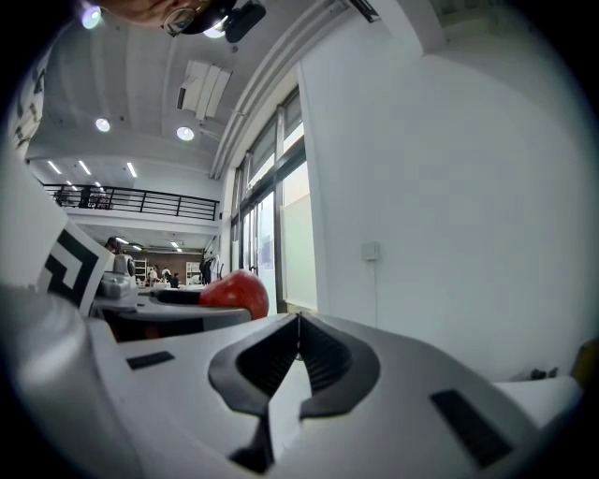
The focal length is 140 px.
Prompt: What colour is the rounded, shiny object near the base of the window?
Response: The rounded object is red.

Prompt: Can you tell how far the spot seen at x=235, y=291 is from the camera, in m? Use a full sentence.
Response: The camera is separated from the spot seen at x=235, y=291 by 0.13 meters.

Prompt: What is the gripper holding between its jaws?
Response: The gripper doesn't appear to be holding anything.

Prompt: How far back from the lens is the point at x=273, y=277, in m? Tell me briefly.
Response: The depth of the point at x=273, y=277 is 1.90 meters.

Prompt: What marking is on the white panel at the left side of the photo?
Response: A black angular, maze-like pattern

